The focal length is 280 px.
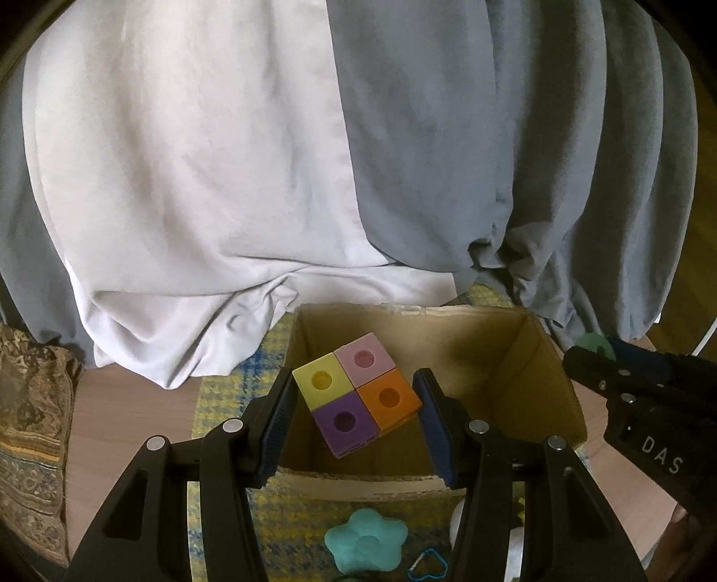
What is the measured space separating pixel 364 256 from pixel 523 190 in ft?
0.897

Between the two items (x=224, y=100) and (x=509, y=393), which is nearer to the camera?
(x=224, y=100)

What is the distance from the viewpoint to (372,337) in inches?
4.62

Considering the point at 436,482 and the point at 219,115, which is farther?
the point at 219,115

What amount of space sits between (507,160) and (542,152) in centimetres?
5.6

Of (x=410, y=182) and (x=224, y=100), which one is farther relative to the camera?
(x=410, y=182)

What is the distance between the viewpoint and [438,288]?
1.507 ft

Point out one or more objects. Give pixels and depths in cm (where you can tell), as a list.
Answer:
- open cardboard box (556, 358): 19.6 cm
- teal star (365, 546)
- four-coloured cube block (359, 394): 10.3 cm

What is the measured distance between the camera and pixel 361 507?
0.234 meters

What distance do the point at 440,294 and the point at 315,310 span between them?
28.5cm

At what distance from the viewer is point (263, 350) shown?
394 mm

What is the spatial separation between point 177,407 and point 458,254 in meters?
0.472

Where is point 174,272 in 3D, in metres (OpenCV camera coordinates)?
(-0.201, -0.035, 0.259)

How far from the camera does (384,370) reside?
0.108 m

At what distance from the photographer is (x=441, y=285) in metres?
0.460

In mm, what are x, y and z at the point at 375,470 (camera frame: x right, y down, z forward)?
(23, 185, 265)

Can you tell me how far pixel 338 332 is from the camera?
10.26 inches

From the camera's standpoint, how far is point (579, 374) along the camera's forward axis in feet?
0.364
